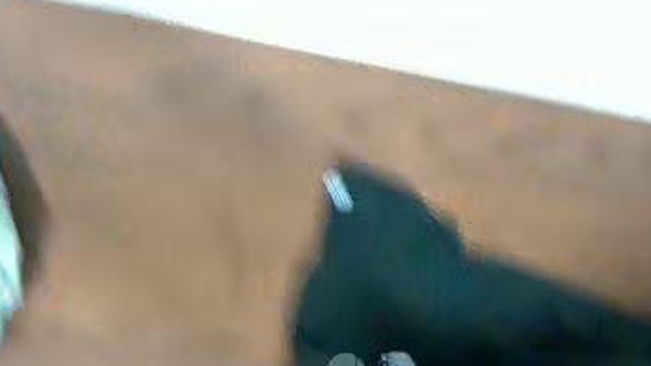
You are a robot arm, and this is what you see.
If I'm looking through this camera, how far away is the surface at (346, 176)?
Approx. 63.8 cm
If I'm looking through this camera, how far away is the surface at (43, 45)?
Approx. 61.9 cm
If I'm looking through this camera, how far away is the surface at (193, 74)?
Approx. 64.9 cm
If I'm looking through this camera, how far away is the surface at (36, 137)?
Approx. 57.6 cm
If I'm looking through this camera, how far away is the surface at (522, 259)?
Approx. 65.7 cm
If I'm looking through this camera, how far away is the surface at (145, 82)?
Approx. 63.0 cm
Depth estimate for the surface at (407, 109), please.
Approx. 70.7 cm
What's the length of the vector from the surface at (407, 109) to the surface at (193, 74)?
Approx. 24.6 cm
